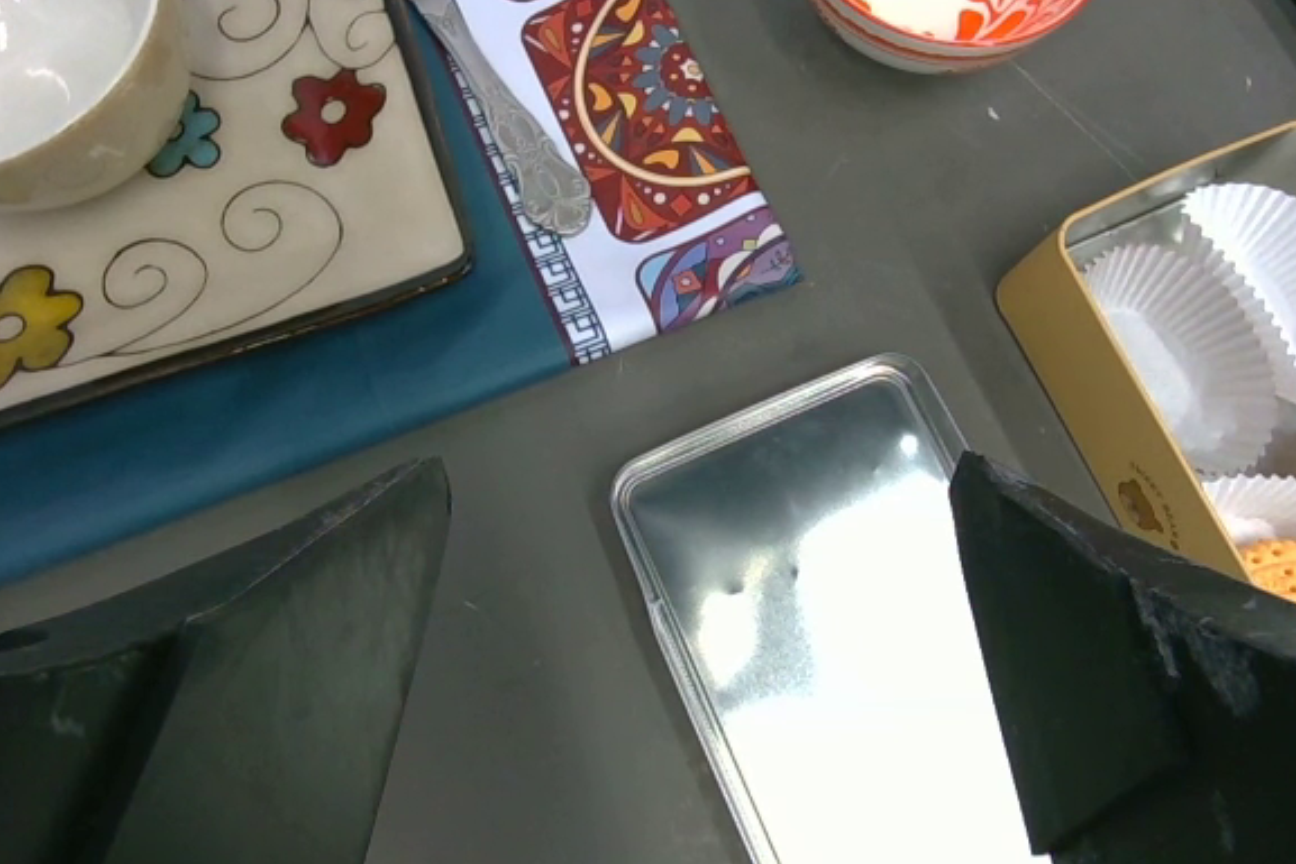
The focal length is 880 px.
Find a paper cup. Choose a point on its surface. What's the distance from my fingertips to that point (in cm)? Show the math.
Where the fingertips would meet: pixel (695, 480), depth ≈ 14.9 cm
Paper cup: pixel (1189, 344), depth ≈ 31.0 cm
Forward = object depth − fingertip depth = 31.0 − 14.9 = 16.1 cm
Right of the fingertips ≈ 17.7 cm
Down from the fingertips ≈ -2.7 cm
Distance = √(forward² + right² + down²) = √(16.1² + 17.7² + (-2.7)²) = 24.1 cm
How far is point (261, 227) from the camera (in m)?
0.30
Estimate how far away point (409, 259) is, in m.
0.30
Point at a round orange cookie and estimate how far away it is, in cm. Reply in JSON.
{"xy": [1290, 568], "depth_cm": 28.6}
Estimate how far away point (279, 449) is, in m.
0.29
